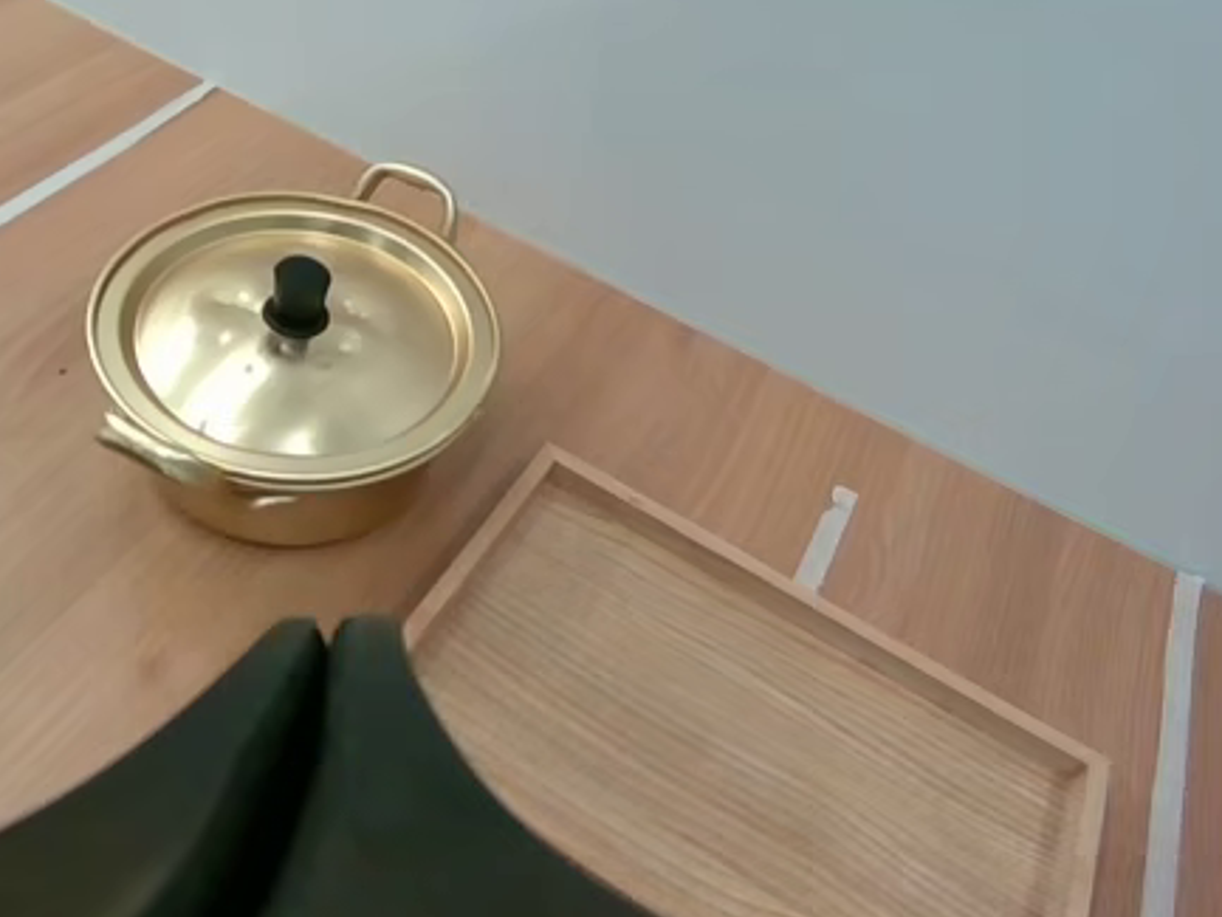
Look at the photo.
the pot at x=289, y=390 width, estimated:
16.1 cm
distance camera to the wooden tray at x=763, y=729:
43.0 cm
